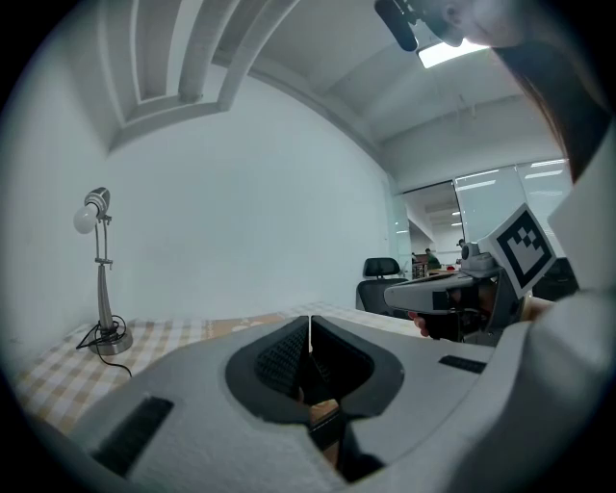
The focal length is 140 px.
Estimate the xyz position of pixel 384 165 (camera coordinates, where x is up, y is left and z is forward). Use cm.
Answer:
(159.1, -151.5, 246.8)

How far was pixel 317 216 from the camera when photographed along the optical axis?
95.3 centimetres

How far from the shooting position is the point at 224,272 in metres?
0.57

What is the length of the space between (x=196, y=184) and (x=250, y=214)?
0.941ft

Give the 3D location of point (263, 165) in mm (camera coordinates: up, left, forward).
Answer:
(452, 253, 737)

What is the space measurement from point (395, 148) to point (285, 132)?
8.651ft

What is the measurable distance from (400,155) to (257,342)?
3356mm

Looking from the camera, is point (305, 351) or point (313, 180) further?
point (313, 180)

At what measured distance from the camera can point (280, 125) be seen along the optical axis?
32.89 inches

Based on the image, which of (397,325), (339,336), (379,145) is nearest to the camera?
(339,336)

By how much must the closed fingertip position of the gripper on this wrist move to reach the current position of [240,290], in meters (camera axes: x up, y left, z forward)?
(-0.152, 0.316, 0.497)

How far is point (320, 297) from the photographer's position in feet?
2.95

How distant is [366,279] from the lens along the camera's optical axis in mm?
1271

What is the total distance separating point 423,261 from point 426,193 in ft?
8.12

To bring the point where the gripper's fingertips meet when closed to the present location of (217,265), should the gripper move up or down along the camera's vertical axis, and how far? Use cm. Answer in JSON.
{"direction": "down", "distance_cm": 3.3}

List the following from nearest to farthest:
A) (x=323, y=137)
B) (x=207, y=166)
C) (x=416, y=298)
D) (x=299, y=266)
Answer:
1. (x=416, y=298)
2. (x=207, y=166)
3. (x=299, y=266)
4. (x=323, y=137)

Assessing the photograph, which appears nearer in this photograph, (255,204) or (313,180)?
(255,204)

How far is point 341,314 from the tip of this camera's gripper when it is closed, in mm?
635

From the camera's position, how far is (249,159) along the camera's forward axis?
2.263ft

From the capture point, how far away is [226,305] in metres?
0.56

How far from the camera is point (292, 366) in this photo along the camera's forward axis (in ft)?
0.24

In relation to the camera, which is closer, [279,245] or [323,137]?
[279,245]

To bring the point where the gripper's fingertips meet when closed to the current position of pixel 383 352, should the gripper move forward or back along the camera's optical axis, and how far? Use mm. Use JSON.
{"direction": "back", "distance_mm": 58}

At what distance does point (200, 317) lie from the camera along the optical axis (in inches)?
19.09

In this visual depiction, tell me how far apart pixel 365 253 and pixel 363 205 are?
48.6 centimetres

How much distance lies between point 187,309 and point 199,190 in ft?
1.67

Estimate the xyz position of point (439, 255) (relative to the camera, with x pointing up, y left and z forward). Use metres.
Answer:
(-0.425, -5.314, 4.683)
